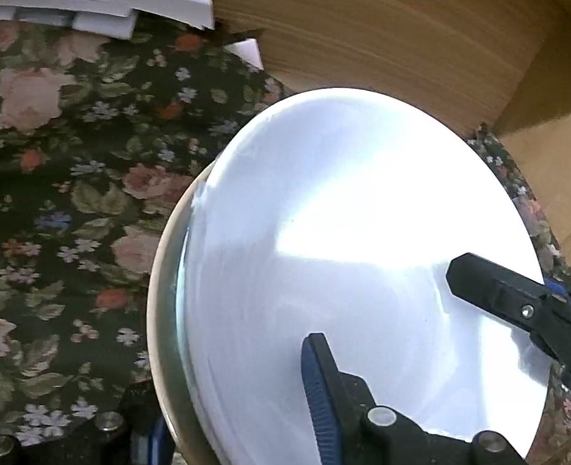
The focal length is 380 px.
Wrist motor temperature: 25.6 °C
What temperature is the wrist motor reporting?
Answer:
The wrist motor is reporting 25.6 °C.
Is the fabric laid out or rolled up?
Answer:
Laid out
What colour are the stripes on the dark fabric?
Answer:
It has flowers, not stripes.
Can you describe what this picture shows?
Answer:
Black gripper parts are in front of a large, shiny white round object with a tan edge, with dark floral fabric and a wooden surface behind it.
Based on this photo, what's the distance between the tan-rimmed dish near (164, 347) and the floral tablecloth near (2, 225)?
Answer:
About 20.7 centimeters
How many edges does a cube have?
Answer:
Twelve edges
